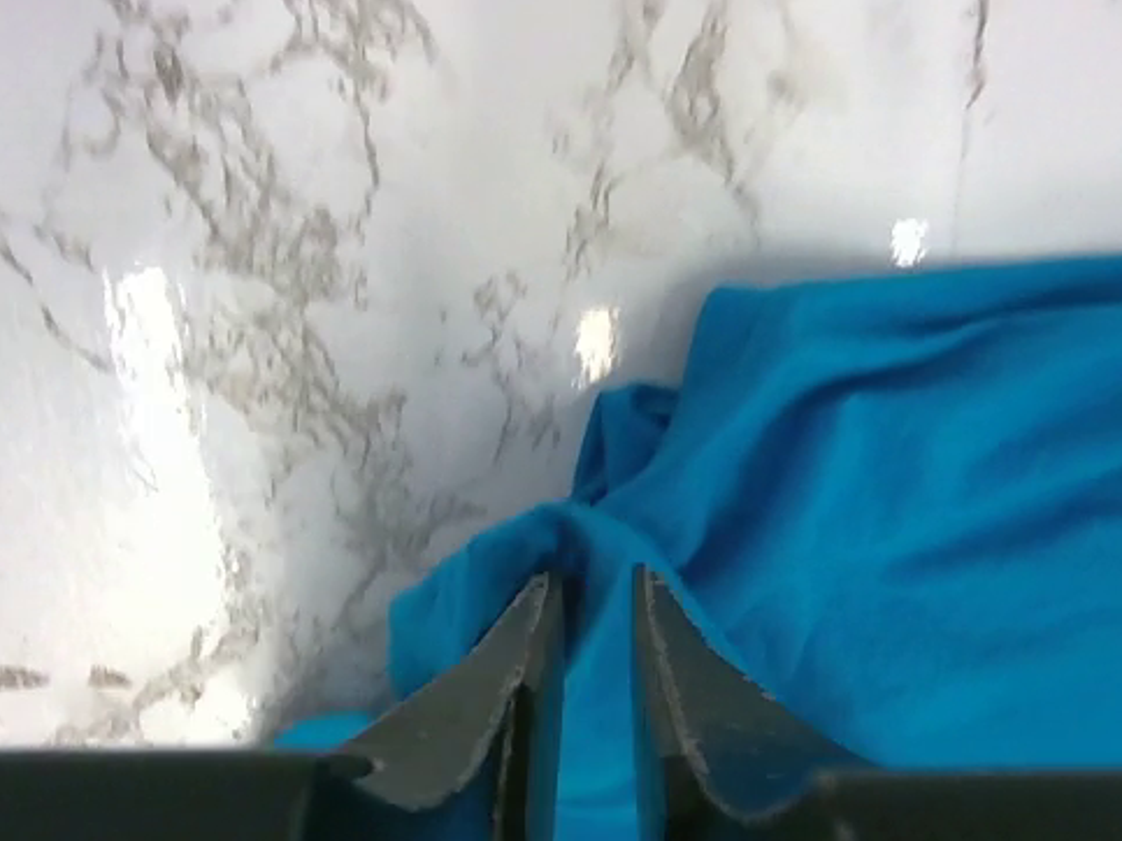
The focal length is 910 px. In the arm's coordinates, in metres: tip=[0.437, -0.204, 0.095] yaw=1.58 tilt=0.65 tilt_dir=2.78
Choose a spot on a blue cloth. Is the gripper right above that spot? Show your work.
Blue cloth: at (1000, 514)
Spot straight below the gripper: (579, 574)
Offset right in the image ≈ 0.137 m
Offset up in the image ≈ -0.022 m (as if seen from straight overhead; perspective puts the point's pixel above the landing spot)
Image right, in the arm's axes = (cos(yaw), sin(yaw)) = (cos(1.58), sin(1.58)) = (-0.009, 1.000)
Image up, in the arm's axes = (-sin(yaw), cos(yaw)) = (-1.000, -0.009)
Move = offset right × image right + offset up × image up = 0.137 × (-0.009, 1.000) + (-0.022) × (-1.000, -0.009) = (0.021, 0.137) m
New position = tip + move = (0.437, -0.204) + (0.021, 0.137) = (0.458, -0.067) m
Distance to move = √(0.021² + 0.137²) = 0.139 m
Lined up (within 0.02 m)? 0.139 ≥ 0.02, so no
